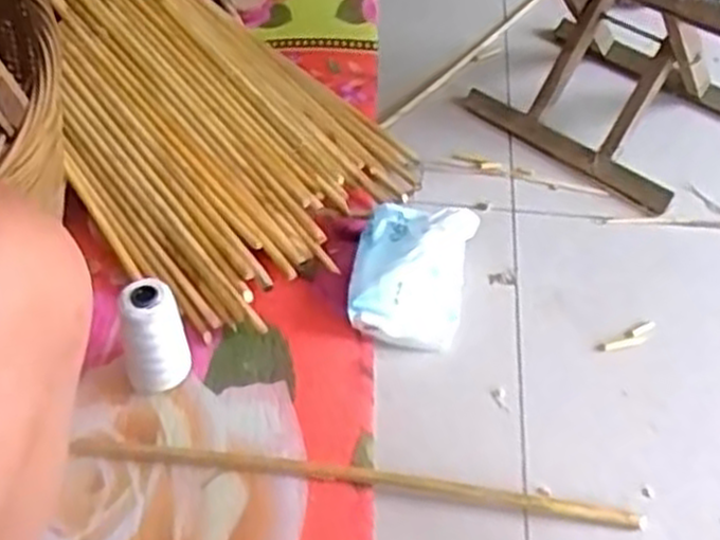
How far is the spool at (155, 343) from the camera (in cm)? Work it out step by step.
Opposite edges: (137, 280), (165, 392)
Real size ≈ 10.0 cm
Size in the image = √((165 - 137)² + (392 - 280)²) = 115 px
Focal length ≈ 840 px
Distance = focal length · real size / size in the image = 840 · 10.0 / 115 = 73.0 cm
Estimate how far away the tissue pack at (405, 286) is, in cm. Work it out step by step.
Opposite edges: (422, 208), (394, 346)
Real size ≈ 13.8 cm
Size in the image = √((422 - 394)² + (346 - 208)²) = 141 px
Distance = focal length · real size / size in the image = 840 · 13.8 / 141 = 82.2 cm
